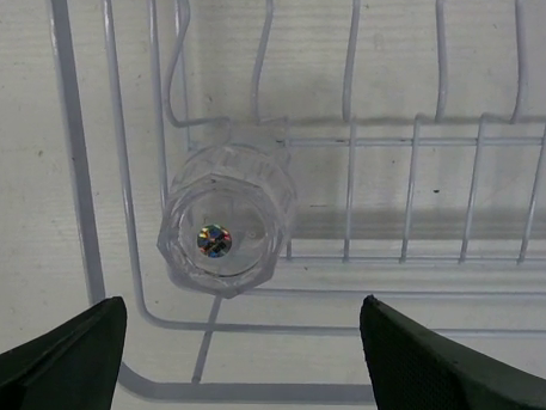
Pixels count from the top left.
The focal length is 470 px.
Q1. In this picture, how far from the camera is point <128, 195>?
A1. 26.4 centimetres

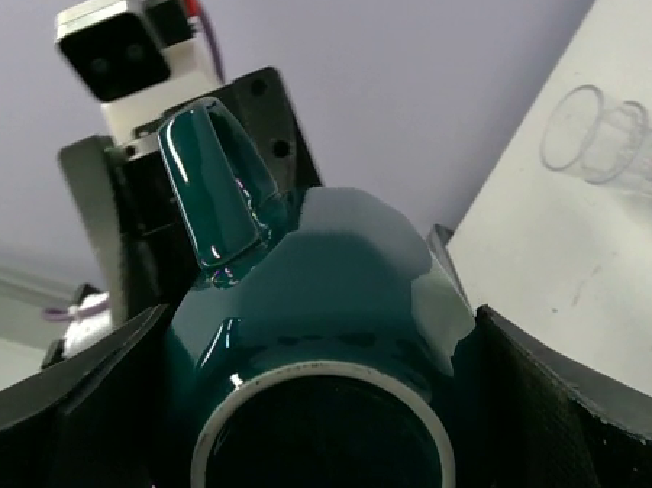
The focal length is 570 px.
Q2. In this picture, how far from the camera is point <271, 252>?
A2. 11.4 centimetres

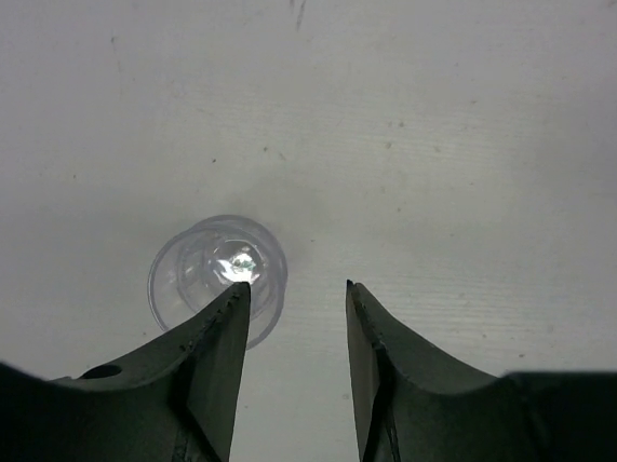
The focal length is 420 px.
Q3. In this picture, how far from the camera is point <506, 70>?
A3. 28.7 centimetres

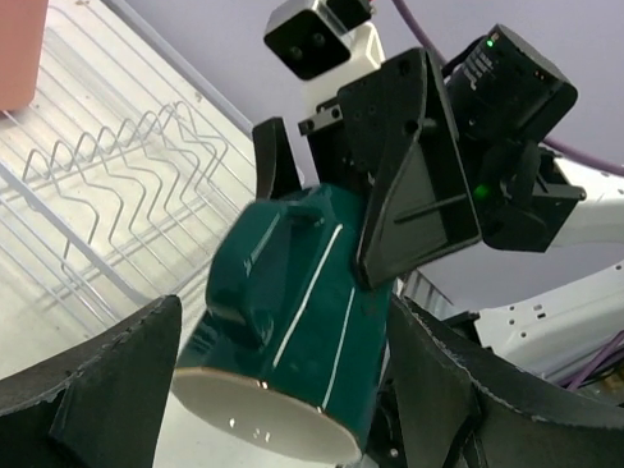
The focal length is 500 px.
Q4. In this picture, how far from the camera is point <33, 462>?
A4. 6.7 centimetres

